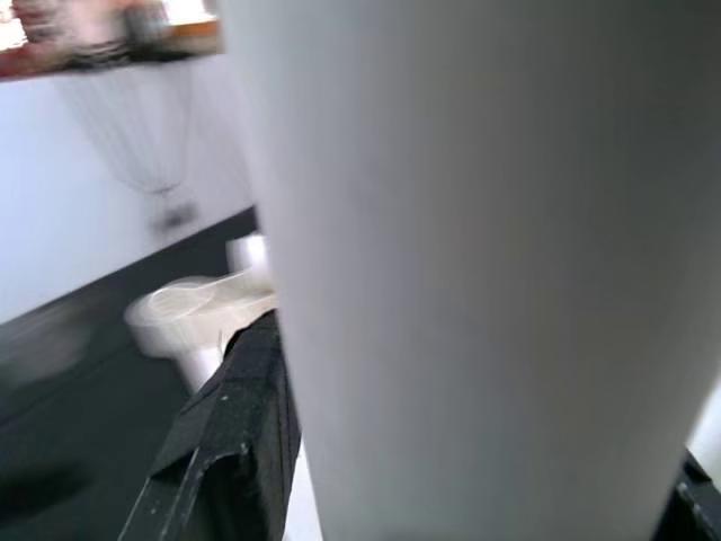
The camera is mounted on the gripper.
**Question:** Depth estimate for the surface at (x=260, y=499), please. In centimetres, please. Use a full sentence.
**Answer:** From the look of it, the surface at (x=260, y=499) is 6.3 cm from the camera.

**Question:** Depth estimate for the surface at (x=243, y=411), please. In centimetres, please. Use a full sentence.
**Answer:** From the look of it, the surface at (x=243, y=411) is 6.5 cm from the camera.

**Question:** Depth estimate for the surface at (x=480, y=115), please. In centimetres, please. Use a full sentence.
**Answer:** From the look of it, the surface at (x=480, y=115) is 4.2 cm from the camera.

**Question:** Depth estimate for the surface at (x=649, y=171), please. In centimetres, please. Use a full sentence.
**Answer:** From the look of it, the surface at (x=649, y=171) is 4.4 cm from the camera.

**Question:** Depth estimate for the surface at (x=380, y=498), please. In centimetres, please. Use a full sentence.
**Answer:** From the look of it, the surface at (x=380, y=498) is 6.0 cm from the camera.

